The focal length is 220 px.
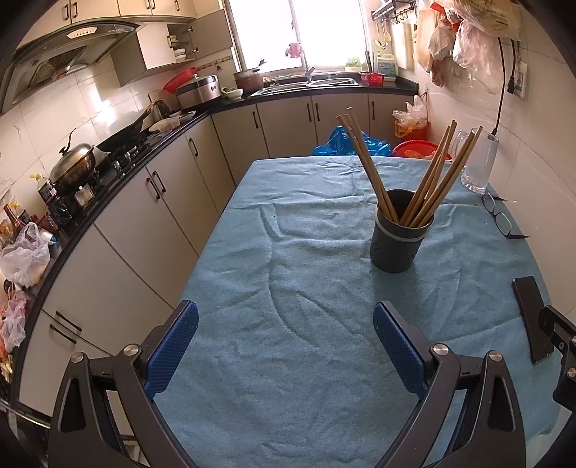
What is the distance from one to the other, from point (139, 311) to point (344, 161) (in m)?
1.027

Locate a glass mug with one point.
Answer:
(479, 162)

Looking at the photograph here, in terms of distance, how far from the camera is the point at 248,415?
7.90 inches

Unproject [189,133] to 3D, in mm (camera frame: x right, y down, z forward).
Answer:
(-597, -657, 1164)

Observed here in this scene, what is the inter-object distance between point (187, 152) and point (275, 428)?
1.363 m

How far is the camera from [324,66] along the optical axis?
1.438 metres

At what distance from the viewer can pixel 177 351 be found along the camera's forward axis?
0.281 feet

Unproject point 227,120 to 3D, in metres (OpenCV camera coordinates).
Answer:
(-0.422, -0.861, 1.386)

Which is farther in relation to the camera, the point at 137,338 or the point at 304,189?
the point at 137,338

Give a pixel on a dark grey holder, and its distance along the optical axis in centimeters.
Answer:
(398, 238), 25.4 centimeters

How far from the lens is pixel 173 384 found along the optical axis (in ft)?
0.764

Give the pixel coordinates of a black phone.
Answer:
[533,317]

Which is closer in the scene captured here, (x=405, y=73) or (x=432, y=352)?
(x=432, y=352)

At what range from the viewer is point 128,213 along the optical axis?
777 millimetres

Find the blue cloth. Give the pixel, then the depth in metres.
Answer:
(288, 288), 0.324 metres

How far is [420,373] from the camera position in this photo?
0.198ft

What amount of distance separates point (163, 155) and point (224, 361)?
1.092m

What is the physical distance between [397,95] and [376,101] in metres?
0.158

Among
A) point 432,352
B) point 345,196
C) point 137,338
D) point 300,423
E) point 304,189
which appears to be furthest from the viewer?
point 137,338

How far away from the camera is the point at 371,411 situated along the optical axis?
0.184 metres

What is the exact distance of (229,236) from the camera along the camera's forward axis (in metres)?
0.423
